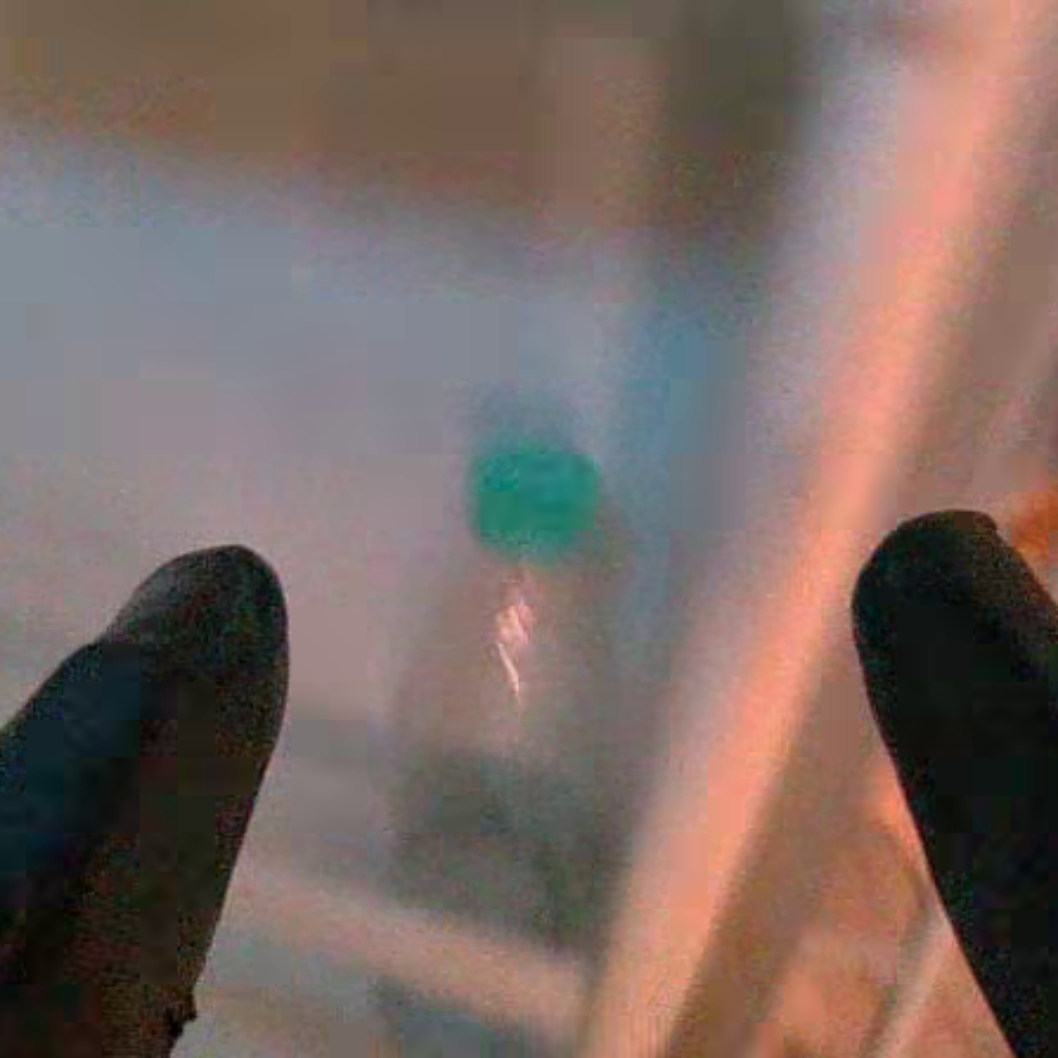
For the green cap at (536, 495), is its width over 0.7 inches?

yes

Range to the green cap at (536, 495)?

~21.9 centimetres

